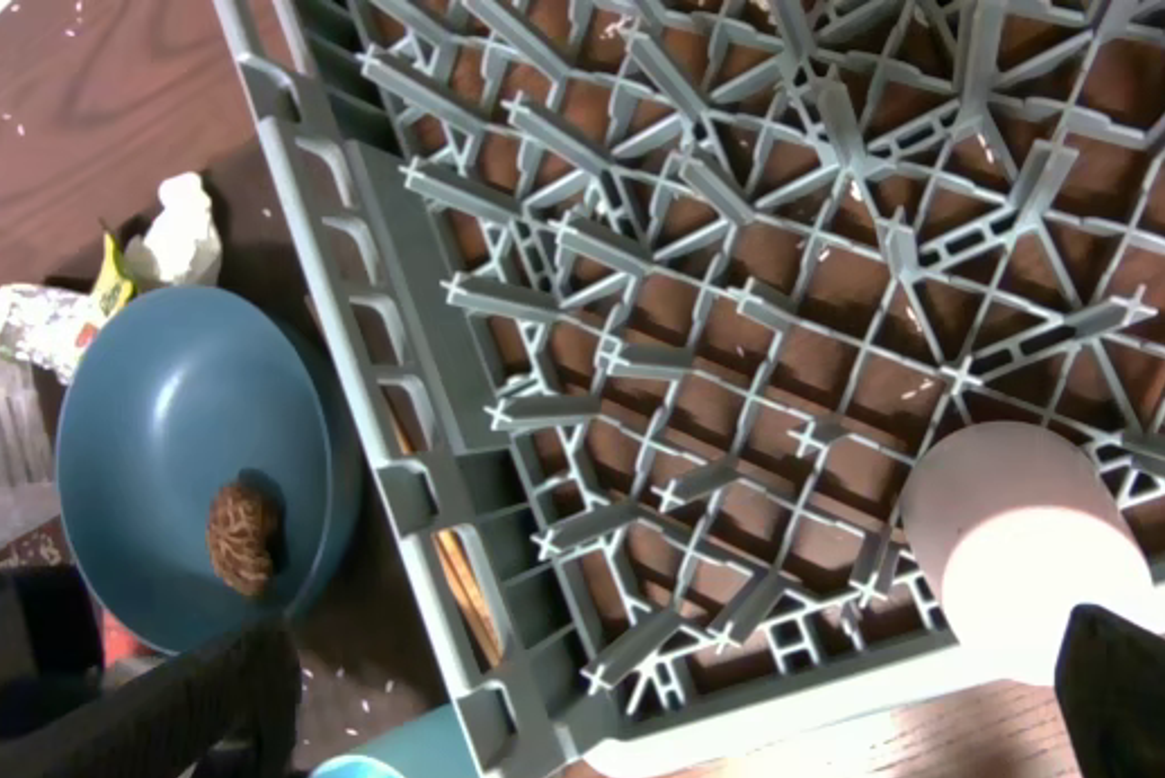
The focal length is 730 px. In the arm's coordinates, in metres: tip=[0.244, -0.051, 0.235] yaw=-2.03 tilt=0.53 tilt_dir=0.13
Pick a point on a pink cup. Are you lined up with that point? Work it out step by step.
Pink cup: at (1019, 542)
Spot straight below the gripper: (858, 487)
Gap right in the picture ≈ 0.055 m
Gap up in the picture ≈ -0.004 m
Picture right, in the arm's axes = (cos(yaw), sin(yaw)) = (cos(-2.03), sin(-2.03)) = (-0.443, -0.896)
Picture up, in the arm's axes = (-sin(yaw), cos(yaw)) = (0.896, -0.443)
Move = gap right × picture right + gap up × picture up = 0.055 × (-0.443, -0.896) + (-0.004) × (0.896, -0.443) = (-0.028, -0.048) m
New position = tip + move = (0.244, -0.051) + (-0.028, -0.048) = (0.216, -0.099) m
Length of the move = √((-0.028)² + (-0.048)²) = 0.056 m
Lined up (within 0.02 m)? 0.056 ≥ 0.02, so no
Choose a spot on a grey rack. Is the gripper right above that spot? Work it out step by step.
Grey rack: at (715, 339)
Spot straight below the gripper: (858, 487)
Gap right in the picture ≈ -0.065 m
Gap up in the picture ≈ 0.066 m
Picture right, in the arm's axes = (cos(yaw), sin(yaw)) = (cos(-2.03), sin(-2.03)) = (-0.443, -0.896)
Picture up, in the arm's axes = (-sin(yaw), cos(yaw)) = (0.896, -0.443)
Move = gap right × picture right + gap up × picture up = -0.065 × (-0.443, -0.896) + 0.066 × (0.896, -0.443) = (0.088, 0.029) m
New position = tip + move = (0.244, -0.051) + (0.088, 0.029) = (0.332, -0.022) m
Length of the move = √(0.088² + 0.029²) = 0.093 m
Lined up (within 0.02 m)? 0.093 ≥ 0.02, so no
